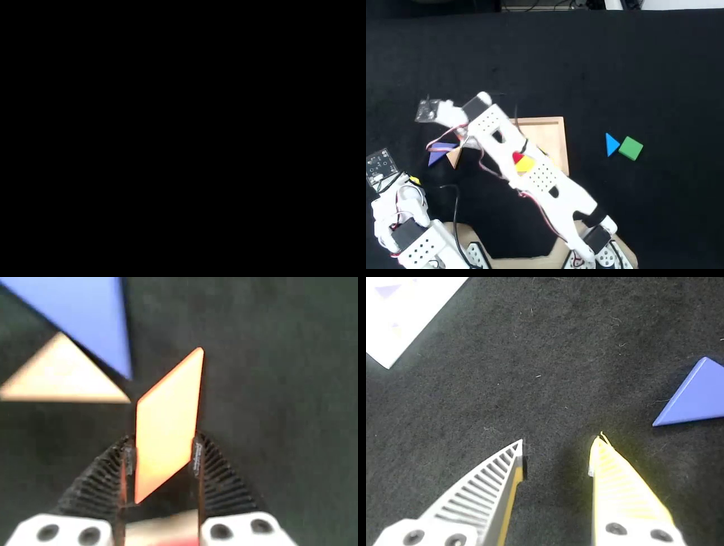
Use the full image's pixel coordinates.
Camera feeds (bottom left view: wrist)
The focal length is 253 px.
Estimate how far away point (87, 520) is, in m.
0.08
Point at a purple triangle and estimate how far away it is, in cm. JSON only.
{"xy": [84, 317], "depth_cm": 10.1}
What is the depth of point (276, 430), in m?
0.13
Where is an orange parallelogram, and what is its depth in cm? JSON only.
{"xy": [167, 411], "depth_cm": 11.4}
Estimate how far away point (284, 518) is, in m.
0.15
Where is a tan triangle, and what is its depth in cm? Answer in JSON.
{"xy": [61, 380], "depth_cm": 11.2}
